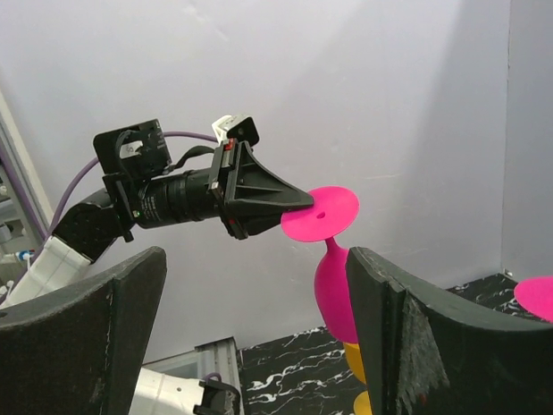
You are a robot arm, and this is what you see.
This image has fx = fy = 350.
### Relative to pixel 29,404, how far back does pixel 249,44 sit? Use inches. Format: JSON
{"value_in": 24.0}

### Distance from camera: which is greater, pixel 166,359 or pixel 193,94? Format: JSON
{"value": "pixel 166,359"}

### Any idea how far pixel 193,94 is from pixel 29,404? Use inches. Format: JSON
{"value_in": 26.7}

### How far does pixel 414,282 lie from the point of view of this shot? Use inches. Format: JSON
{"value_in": 4.0}

### So which is further, pixel 109,327 or pixel 156,273? Format: JSON
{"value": "pixel 156,273"}

### Now find how far pixel 156,273 is from pixel 166,359. Use inches. Format: JSON
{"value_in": 31.8}

### So how far is pixel 109,327 from pixel 414,282? Use inches. Format: JSON
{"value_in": 3.4}

